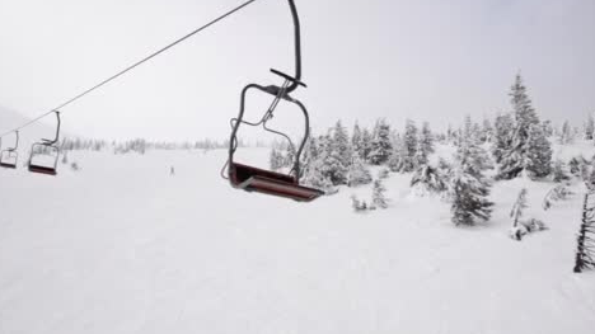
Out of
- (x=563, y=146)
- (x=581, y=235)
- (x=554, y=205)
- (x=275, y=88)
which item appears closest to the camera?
(x=275, y=88)

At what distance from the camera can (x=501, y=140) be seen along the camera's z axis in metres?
34.5

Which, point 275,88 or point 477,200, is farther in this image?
point 477,200

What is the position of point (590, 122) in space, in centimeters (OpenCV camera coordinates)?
(5705, -850, 6396)

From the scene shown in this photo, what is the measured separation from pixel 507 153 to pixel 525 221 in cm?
1709

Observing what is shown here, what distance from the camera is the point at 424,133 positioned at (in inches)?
1508

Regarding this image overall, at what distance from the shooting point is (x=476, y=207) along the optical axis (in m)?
16.6

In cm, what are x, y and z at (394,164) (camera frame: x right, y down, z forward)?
(1158, -22, 3746)

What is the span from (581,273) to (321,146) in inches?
907

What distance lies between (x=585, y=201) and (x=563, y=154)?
134 ft

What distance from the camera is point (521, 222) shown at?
15004mm

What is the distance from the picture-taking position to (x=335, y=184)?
30.9m

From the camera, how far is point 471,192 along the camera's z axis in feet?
54.6

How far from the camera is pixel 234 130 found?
4096 millimetres

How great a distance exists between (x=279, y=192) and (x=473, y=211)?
1602 centimetres

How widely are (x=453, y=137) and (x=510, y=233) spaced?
67274 mm

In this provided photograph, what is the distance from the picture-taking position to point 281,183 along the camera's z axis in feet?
12.1

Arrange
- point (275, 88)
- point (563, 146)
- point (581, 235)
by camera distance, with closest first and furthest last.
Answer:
1. point (275, 88)
2. point (581, 235)
3. point (563, 146)

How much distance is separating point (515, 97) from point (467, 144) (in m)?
18.7

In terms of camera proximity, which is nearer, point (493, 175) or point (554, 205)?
point (554, 205)

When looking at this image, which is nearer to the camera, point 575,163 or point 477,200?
point 477,200

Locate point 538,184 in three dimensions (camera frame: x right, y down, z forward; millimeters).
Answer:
(19504, 1527, 26056)

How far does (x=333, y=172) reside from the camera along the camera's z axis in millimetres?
30565
